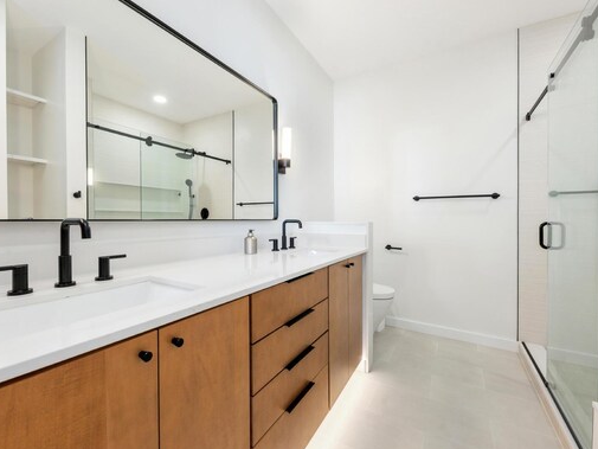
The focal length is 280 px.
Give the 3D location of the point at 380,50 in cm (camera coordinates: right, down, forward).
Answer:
(72, -155, 256)

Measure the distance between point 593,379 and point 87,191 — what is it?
7.34 feet

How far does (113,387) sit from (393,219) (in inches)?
103

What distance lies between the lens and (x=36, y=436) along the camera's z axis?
1.35ft

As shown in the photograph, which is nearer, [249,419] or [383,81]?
[249,419]

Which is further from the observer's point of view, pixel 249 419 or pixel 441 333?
pixel 441 333

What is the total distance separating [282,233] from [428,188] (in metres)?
1.46

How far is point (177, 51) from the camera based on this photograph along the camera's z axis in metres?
1.34

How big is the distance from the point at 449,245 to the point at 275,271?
203 centimetres

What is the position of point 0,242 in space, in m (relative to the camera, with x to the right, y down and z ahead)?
(-0.87, 0.05, 0.80)

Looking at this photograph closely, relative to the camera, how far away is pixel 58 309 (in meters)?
0.75

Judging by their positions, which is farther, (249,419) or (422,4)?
(422,4)

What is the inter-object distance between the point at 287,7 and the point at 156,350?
91.5 inches

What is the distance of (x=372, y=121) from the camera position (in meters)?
2.86

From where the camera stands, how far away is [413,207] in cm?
268

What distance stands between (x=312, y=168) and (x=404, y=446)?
6.72 feet

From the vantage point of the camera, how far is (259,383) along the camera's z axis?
0.91 metres

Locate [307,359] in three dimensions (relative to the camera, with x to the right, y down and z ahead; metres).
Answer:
(0.03, 0.57, 1.21)

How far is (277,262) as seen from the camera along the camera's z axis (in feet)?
4.49

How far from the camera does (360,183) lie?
293cm

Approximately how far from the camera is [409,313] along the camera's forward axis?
8.93 feet

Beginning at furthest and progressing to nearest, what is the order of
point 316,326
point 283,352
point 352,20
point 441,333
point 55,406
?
point 441,333
point 352,20
point 316,326
point 283,352
point 55,406

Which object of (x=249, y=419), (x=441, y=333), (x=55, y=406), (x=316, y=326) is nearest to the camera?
(x=55, y=406)
